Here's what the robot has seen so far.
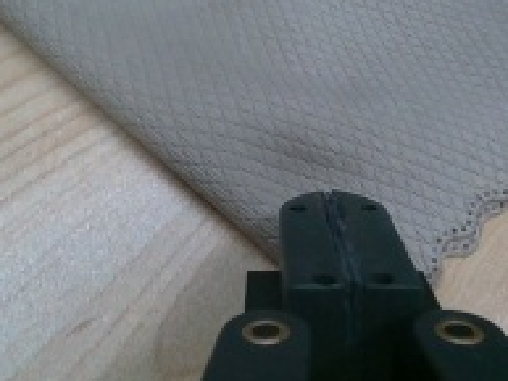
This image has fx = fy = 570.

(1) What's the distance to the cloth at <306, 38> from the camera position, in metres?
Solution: 0.139
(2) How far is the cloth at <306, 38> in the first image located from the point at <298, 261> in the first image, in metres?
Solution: 0.076
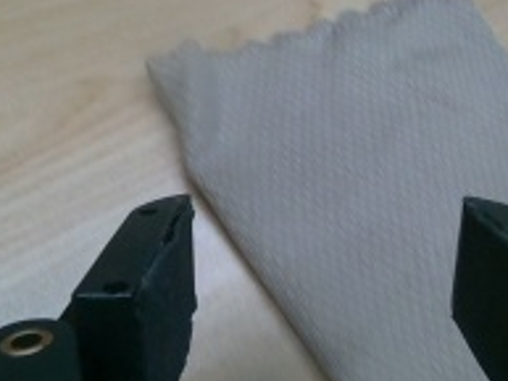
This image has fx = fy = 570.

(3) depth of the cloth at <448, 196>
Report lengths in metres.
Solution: 0.168
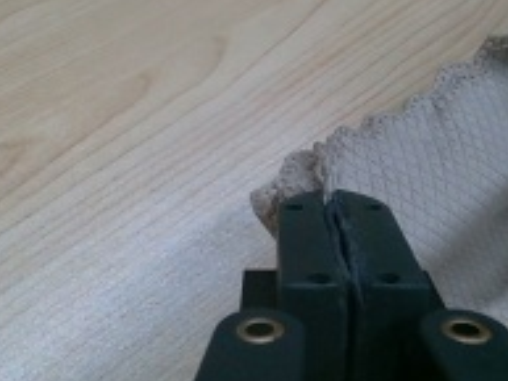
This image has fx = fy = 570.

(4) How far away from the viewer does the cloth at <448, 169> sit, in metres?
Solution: 0.121
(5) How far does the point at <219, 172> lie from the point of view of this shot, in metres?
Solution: 0.181
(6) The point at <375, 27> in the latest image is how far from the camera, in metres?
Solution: 0.232
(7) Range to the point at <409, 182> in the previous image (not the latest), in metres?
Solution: 0.169
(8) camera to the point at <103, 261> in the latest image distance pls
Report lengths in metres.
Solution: 0.159
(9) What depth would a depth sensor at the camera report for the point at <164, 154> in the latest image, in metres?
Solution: 0.182
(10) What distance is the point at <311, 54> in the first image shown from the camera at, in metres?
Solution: 0.137
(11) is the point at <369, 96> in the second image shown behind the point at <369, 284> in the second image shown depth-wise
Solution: yep
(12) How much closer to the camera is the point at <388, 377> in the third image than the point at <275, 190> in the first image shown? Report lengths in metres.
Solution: 0.042
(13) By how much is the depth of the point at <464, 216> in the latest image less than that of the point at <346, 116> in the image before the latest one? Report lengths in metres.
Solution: 0.057
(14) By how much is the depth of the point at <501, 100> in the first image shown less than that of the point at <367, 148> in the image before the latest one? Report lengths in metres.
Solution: 0.037
